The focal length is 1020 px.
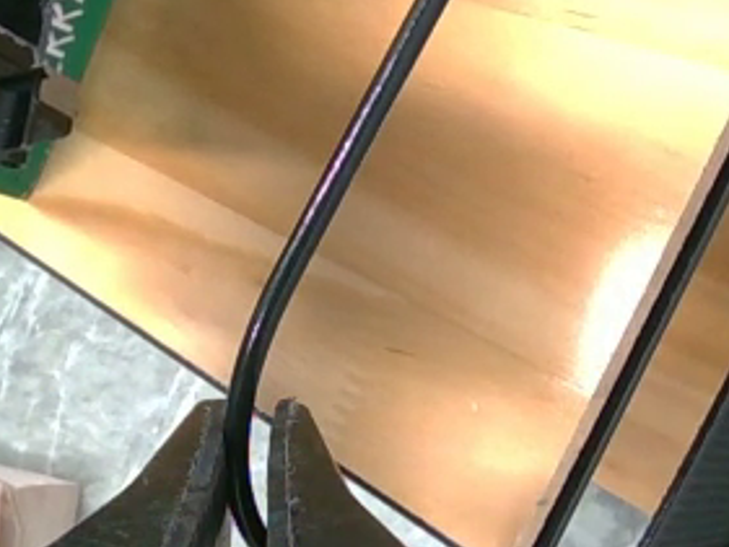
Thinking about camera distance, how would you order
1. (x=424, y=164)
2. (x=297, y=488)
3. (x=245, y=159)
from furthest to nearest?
(x=245, y=159) > (x=424, y=164) > (x=297, y=488)

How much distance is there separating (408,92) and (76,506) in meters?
0.339

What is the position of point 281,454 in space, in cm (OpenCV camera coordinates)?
(-1.0, 2.1, 11.7)

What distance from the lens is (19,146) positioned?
16.9cm

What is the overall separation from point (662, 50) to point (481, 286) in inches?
2.09

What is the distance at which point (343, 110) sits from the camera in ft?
0.728

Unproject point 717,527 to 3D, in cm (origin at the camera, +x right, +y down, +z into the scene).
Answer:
(9.8, 7.1, 28.9)

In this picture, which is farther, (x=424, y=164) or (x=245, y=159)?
(x=245, y=159)

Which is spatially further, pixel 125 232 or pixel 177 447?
pixel 125 232

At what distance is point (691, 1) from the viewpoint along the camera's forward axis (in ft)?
0.605

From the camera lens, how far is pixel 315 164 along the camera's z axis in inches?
8.80

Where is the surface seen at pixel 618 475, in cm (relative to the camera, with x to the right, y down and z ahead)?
(8.1, 6.5, 33.3)

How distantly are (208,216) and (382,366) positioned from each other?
61 mm

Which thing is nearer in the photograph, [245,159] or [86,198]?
[245,159]

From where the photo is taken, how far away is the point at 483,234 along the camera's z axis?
19.8 cm

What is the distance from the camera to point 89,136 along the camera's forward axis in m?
0.266

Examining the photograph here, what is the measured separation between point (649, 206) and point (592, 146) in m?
0.016

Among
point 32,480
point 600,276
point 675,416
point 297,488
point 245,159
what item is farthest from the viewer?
point 32,480

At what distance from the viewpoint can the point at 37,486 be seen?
0.463 meters

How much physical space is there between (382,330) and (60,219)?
0.107m

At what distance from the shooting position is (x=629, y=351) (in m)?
0.182

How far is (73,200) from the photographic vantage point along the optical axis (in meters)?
0.266
